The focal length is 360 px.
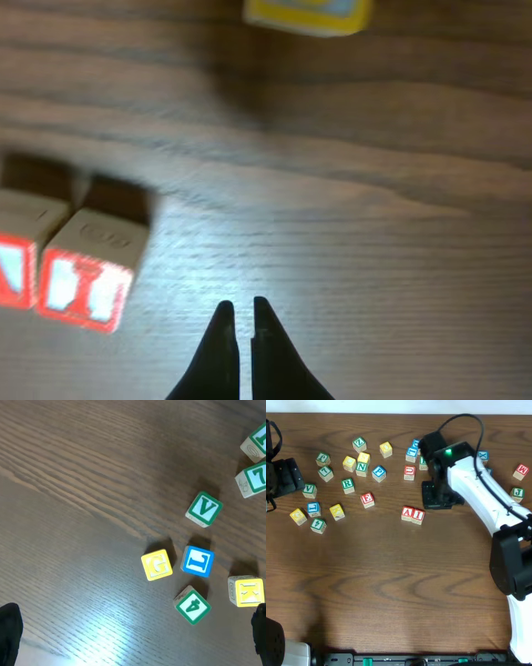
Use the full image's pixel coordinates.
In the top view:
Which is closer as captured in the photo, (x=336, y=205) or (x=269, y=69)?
(x=269, y=69)

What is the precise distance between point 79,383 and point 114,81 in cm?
15.3

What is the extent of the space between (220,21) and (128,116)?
0.05 metres

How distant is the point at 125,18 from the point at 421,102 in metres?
0.11

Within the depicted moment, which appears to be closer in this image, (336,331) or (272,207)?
(272,207)

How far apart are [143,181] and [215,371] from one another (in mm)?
92

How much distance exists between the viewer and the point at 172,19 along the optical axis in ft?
0.38

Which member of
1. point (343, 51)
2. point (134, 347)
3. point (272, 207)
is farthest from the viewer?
point (134, 347)

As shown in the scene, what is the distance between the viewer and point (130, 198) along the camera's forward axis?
13.9cm

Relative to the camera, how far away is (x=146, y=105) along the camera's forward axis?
12.6cm

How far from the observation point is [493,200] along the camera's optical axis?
152mm

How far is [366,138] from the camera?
137mm

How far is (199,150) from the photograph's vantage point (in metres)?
0.13

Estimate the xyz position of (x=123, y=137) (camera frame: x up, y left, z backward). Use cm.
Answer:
(2.3, 5.3, -12.9)

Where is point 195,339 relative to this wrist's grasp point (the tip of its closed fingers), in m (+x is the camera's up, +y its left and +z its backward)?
(-0.032, 0.025, -0.075)

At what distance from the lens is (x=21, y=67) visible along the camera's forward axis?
117 mm

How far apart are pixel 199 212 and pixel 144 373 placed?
3.73 inches

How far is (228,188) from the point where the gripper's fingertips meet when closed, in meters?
0.06

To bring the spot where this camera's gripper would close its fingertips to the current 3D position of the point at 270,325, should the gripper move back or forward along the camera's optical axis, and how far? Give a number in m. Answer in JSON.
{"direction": "back", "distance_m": 0.017}

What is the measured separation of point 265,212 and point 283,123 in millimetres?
36

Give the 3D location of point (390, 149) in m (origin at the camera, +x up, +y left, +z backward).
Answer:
(0.019, -0.047, -0.140)

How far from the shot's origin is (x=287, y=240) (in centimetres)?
15.2

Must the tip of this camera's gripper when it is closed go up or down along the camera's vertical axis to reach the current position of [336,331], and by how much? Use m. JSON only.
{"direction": "down", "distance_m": 0.028}

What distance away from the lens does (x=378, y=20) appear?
0.12 metres

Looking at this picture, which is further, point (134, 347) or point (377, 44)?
point (134, 347)

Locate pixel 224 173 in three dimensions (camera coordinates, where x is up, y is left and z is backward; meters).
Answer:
(0.010, 0.016, -0.138)

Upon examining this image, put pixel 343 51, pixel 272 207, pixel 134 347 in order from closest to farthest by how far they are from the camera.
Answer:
pixel 343 51 → pixel 272 207 → pixel 134 347
